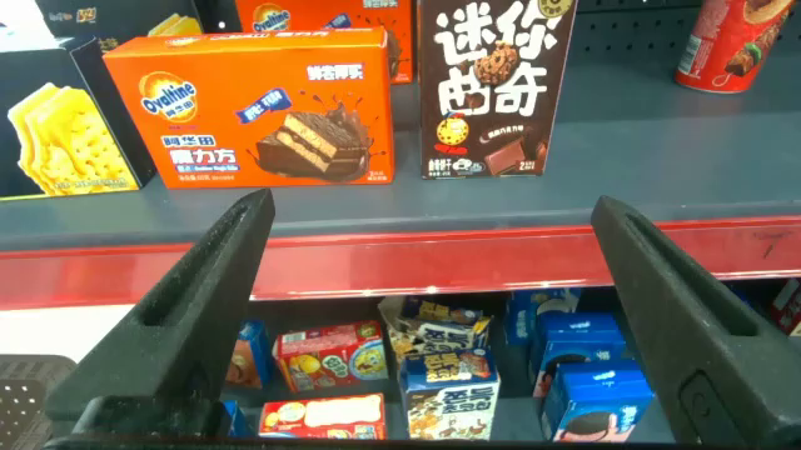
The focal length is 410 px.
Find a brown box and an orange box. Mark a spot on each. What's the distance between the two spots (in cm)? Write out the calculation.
Brown box: pixel (493, 85), depth ≈ 25.9 cm
Orange box: pixel (257, 106), depth ≈ 25.4 cm
Offset across the image ≈ 14.9 cm
Depth offset = 25.9 - 25.4 = 0.5 cm
Distance = sqrt(offset across the image^2 + depth offset^2) = sqrt(14.9^2 + 0.5^2) = 14.9 cm
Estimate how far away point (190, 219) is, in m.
0.270
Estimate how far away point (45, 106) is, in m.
0.242
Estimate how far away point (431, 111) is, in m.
0.270
